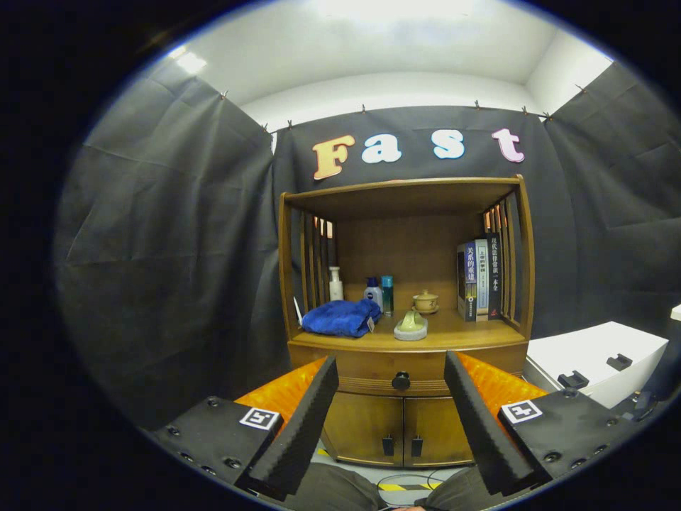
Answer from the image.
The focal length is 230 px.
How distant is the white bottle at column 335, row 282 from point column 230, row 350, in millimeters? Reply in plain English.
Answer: ~704 mm
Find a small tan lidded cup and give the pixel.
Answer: column 425, row 301
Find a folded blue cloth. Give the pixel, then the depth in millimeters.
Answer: column 340, row 317, 570 mm
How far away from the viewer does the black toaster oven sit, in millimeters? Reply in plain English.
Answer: I don't see the black toaster oven anywhere in the frame.
